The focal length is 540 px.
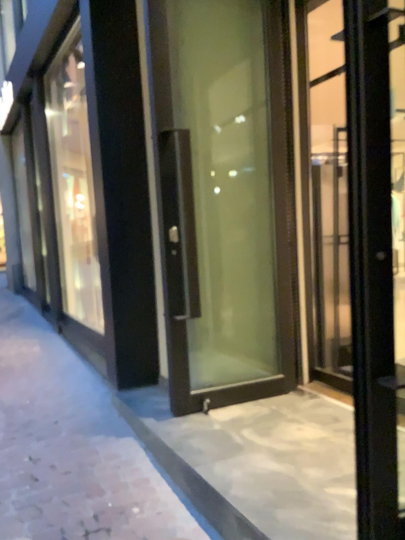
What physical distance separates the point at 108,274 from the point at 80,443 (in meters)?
1.07

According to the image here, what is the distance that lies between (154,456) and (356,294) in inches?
63.6

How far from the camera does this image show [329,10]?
131 inches

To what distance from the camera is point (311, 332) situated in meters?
3.06

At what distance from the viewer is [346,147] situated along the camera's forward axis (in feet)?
4.96

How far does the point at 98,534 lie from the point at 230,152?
2.13 meters

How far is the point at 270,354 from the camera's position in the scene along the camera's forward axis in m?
3.41

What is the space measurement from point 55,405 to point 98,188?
1.42m

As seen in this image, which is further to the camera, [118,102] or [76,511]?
[118,102]

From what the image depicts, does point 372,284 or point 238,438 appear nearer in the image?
point 372,284

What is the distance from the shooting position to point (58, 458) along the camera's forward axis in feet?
9.13

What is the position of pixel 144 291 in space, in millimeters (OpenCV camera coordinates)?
(-381, 143, 3575)

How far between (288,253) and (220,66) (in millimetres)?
1170

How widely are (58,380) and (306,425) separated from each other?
205cm

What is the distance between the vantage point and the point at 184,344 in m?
3.04

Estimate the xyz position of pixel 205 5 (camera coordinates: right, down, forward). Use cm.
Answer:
(1, -149, 310)

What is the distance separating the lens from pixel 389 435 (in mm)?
1556

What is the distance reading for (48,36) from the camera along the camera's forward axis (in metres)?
4.35

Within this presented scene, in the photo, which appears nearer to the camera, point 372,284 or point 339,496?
point 372,284

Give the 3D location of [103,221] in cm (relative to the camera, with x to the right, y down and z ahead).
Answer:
(-63, -31, 348)

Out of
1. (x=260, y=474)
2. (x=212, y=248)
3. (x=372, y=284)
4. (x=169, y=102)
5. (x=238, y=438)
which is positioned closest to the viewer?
(x=372, y=284)

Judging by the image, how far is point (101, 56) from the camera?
11.2 feet

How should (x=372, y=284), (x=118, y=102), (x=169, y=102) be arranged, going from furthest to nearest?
(x=118, y=102) → (x=169, y=102) → (x=372, y=284)
